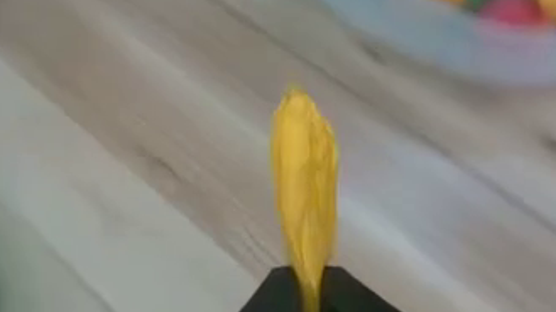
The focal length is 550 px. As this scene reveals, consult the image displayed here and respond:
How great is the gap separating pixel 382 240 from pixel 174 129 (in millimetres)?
91

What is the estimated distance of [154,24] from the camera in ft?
0.774

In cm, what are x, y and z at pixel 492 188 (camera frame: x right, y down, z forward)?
(7.4, 1.1, 19.3)

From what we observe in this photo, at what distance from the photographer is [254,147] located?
211mm

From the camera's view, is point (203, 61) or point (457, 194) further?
point (203, 61)

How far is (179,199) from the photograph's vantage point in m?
0.209

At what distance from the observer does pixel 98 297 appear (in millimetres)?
201

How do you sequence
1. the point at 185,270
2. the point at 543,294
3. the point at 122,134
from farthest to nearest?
the point at 122,134
the point at 185,270
the point at 543,294

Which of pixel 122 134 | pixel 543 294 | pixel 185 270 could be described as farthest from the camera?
pixel 122 134

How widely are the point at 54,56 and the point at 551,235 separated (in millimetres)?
209

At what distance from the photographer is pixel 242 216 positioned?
0.667 feet

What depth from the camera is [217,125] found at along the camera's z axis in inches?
8.53

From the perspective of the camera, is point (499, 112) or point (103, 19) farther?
point (103, 19)

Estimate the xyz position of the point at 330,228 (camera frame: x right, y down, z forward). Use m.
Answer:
(0.010, 0.014, 0.108)

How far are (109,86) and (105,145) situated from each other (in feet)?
0.086

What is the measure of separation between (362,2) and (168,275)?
5.15 inches

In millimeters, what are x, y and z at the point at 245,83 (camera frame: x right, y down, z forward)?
(-13, -28, 220)

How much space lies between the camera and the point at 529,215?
0.188 m

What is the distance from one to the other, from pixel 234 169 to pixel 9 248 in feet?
0.317

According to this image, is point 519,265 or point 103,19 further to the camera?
point 103,19

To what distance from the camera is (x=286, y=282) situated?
9.6cm

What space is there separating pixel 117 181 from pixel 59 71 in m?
0.059

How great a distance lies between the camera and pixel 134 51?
23.3 centimetres
